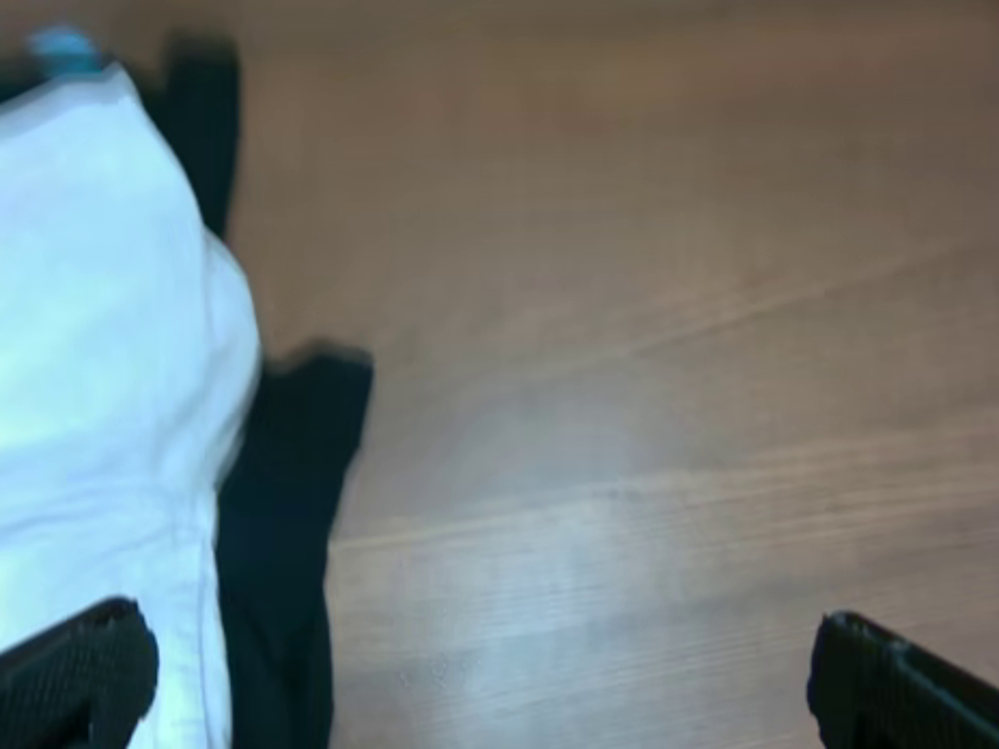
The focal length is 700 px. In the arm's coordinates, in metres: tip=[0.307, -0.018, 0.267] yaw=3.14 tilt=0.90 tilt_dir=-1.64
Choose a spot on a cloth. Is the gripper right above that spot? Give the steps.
Cloth: at (29, 351)
Spot straight below the gripper: (436, 694)
Gap right in the picture ≈ -0.212 m
Gap up in the picture ≈ 0.156 m
Picture right, in the arm's axes = (cos(yaw), sin(yaw)) = (cos(3.14), sin(3.14)) = (-1.000, 0.002)
Picture up, in the arm's axes = (-sin(yaw), cos(yaw)) = (-0.002, -1.000)
Move = gap right × picture right + gap up × picture up = -0.212 × (-1.000, 0.002) + 0.156 × (-0.002, -1.000) = (0.212, -0.156) m
New position = tip + move = (0.307, -0.018) + (0.212, -0.156) = (0.519, -0.174) m
Length of the move = √(0.212² + (-0.156)²) = 0.263 m
Lined up (within 0.02 m)? 0.263 ≥ 0.02, so no
